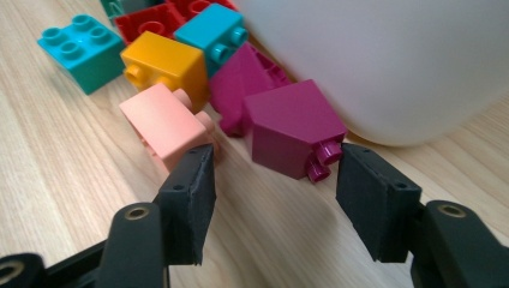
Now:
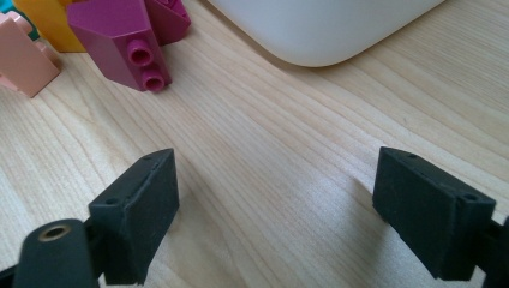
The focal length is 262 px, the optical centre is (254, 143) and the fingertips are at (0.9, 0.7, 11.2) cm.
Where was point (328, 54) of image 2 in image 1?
[408, 136]
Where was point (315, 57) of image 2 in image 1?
[395, 139]
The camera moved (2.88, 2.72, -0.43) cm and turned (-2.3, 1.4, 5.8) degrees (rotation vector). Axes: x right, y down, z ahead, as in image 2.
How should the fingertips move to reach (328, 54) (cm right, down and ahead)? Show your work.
Same point in image 1: (408, 136)
Lens distortion: small
Corrected for the turn = (408, 136) rotated by (2.3, -1.4, -5.8) degrees = (398, 111)
Disparity in x = 398 - 328 = 70 px
Pixels from centre = 398 - 254 = 144 px
Depth = (focal length · move right - pixels from centre · move ahead) / disparity = (262 · 2.88 - 144 · (-0.43)) / 70 = (754.56 - (-61.92)) / 70 = 816.48 / 70 = 11.7 cm
Right of the camera = (x - centre x) · depth / focal length = (328 - 254) · 11.7 / 262 = 3.3 cm
Down from the camera = (y - centre y) · depth / focal length = (54 - 143) · 11.7 / 262 = -4.0 cm
From the fingertips = (right, down, depth) - fingertips = (3.3, -4.0, 11.7) - (0.9, 0.7, 11.2) = (2.4, -4.7, 0.5) cm
Between the fingers? no
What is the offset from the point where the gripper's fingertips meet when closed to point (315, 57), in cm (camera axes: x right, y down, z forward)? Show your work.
Same point in image 1: (395, 139)
Lens distortion: small
Corrected for the turn = (395, 139) rotated by (2.3, -1.4, -5.8) degrees = (386, 115)
Disparity in x = 386 - 315 = 71 px
Pixels from centre = 386 - 254 = 132 px
Depth = (focal length · move right - pixels from centre · move ahead) / disparity = (262 · 2.88 - 132 · (-0.43)) / 71 = (754.56 - (-56.76)) / 71 = 811.32 / 71 = 11.4 cm
Right of the camera = (x - centre x) · depth / focal length = (315 - 254) · 11.4 / 262 = 2.7 cm
Down from the camera = (y - centre y) · depth / focal length = (57 - 143) · 11.4 / 262 = -3.7 cm
From the fingertips = (right, down, depth) - fingertips = (2.7, -3.7, 11.4) - (0.9, 0.7, 11.2) = (1.8, -4.4, 0.2) cm
Between the fingers? no
